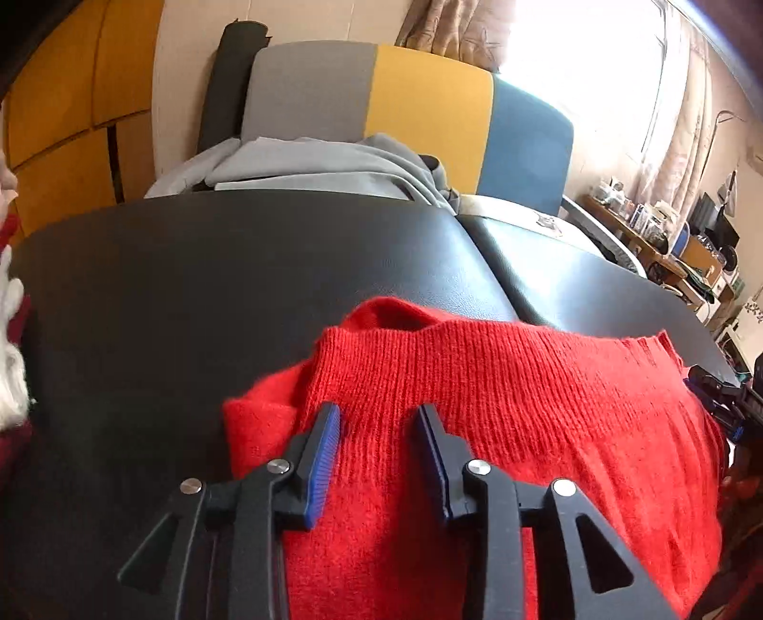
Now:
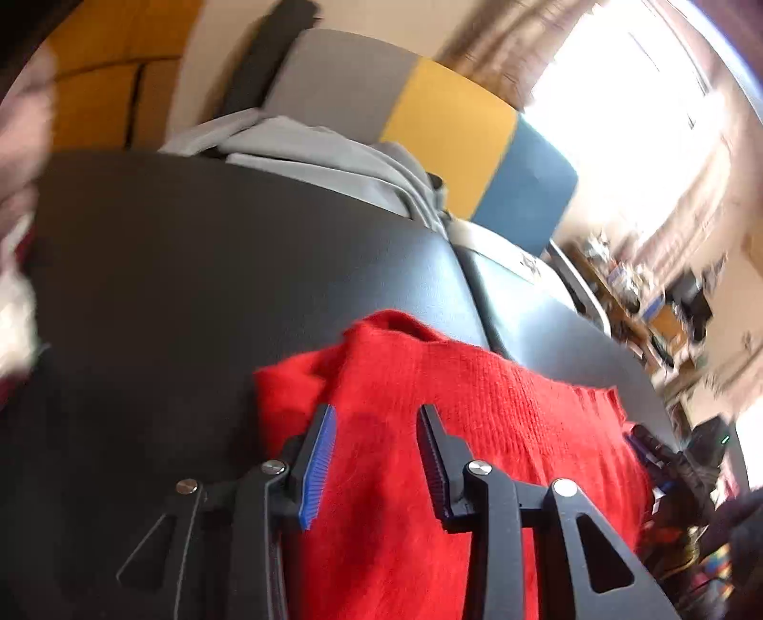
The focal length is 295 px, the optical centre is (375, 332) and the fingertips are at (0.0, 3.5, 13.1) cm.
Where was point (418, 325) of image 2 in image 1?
[413, 310]
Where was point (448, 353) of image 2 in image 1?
[447, 338]
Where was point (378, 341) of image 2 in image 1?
[356, 344]
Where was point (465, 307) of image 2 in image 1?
[480, 276]
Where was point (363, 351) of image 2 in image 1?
[339, 359]
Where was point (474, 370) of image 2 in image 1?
[484, 350]
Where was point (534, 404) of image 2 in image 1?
[574, 370]
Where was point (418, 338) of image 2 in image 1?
[408, 329]
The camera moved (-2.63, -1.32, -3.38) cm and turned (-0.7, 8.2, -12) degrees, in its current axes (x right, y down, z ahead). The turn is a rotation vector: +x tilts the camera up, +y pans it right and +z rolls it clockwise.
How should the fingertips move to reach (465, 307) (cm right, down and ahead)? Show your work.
In image 1: (480, 276)
Lens distortion: too large to triangulate
Depth ≈ 32.5 cm
Right of the camera ≈ 10.2 cm
Down from the camera ≈ -2.8 cm
From the fingertips = (right, down, depth) - fingertips = (10.2, -2.8, 32.5) - (0.0, 3.5, 13.1) = (10.2, -6.3, 19.4) cm
Between the fingers? no
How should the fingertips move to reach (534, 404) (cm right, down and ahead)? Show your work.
In image 1: (574, 370)
Lens distortion: too large to triangulate
Depth ≈ 18.9 cm
Right of the camera ≈ 11.6 cm
Down from the camera ≈ 5.3 cm
From the fingertips = (right, down, depth) - fingertips = (11.6, 5.3, 18.9) - (0.0, 3.5, 13.1) = (11.6, 1.8, 5.8) cm
Between the fingers? no
